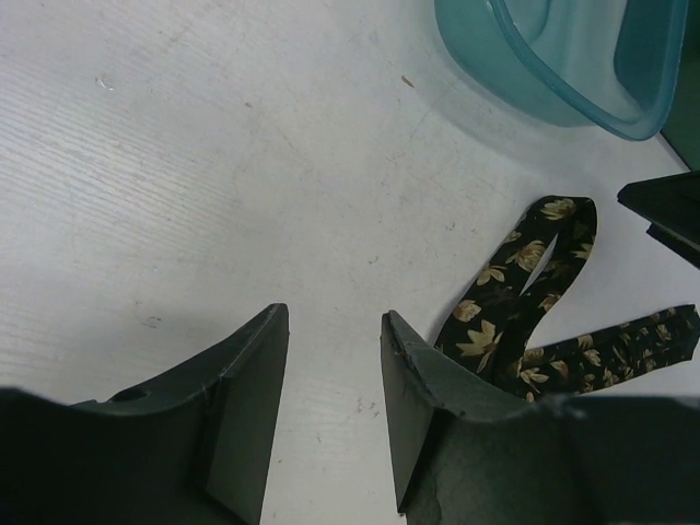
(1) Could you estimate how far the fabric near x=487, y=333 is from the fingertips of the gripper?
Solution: 21.7 cm
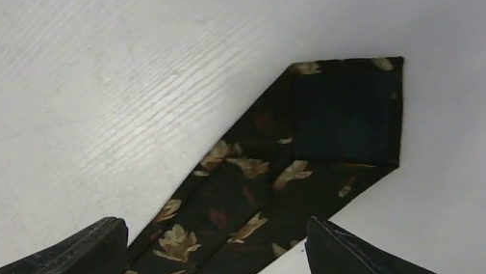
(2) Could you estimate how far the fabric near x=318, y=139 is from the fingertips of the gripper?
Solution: 8.7 cm
